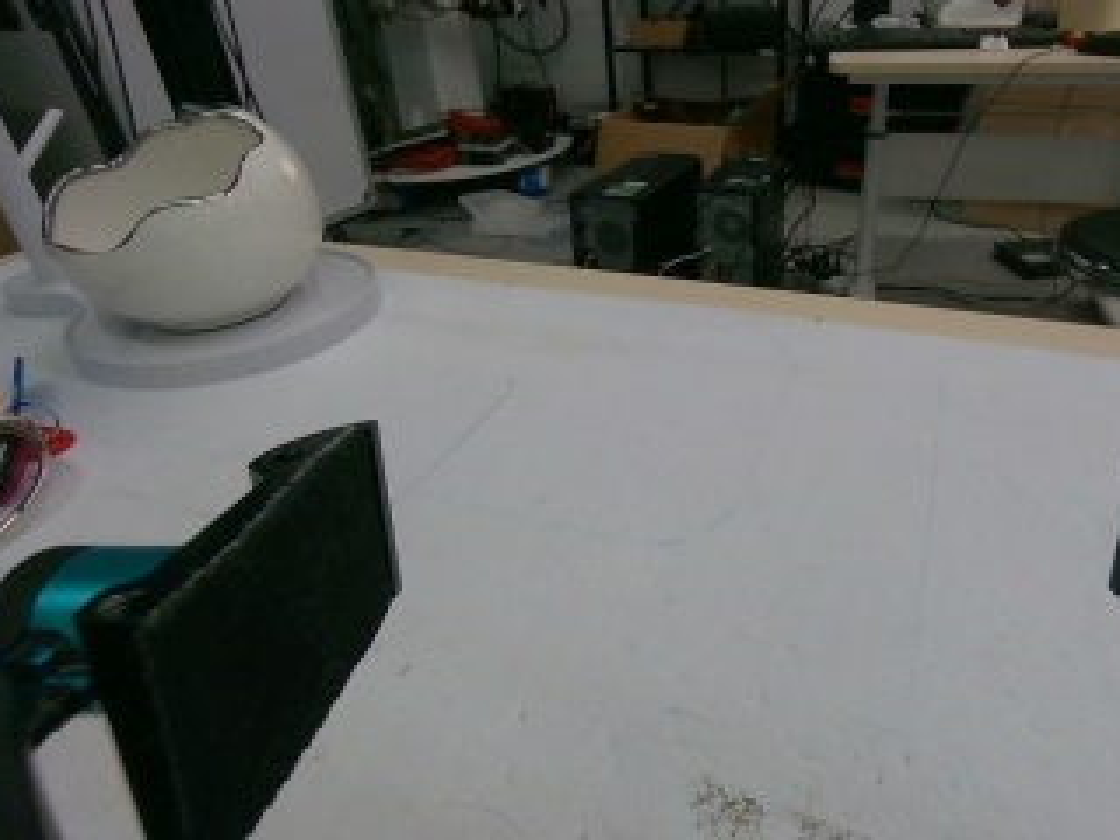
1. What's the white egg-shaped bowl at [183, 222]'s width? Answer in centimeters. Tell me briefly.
Edge to edge, the white egg-shaped bowl at [183, 222] spans 12.3 cm.
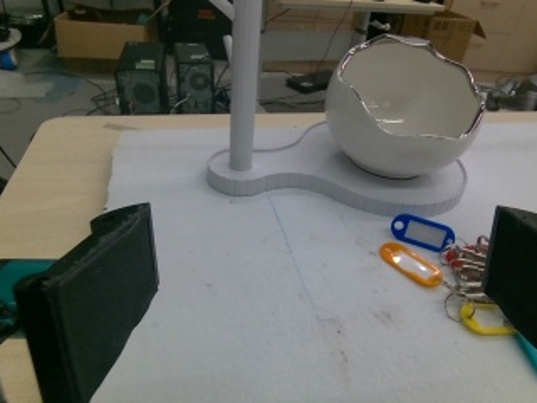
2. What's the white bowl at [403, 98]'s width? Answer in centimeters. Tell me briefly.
Edge to edge, the white bowl at [403, 98] spans 12.6 cm.
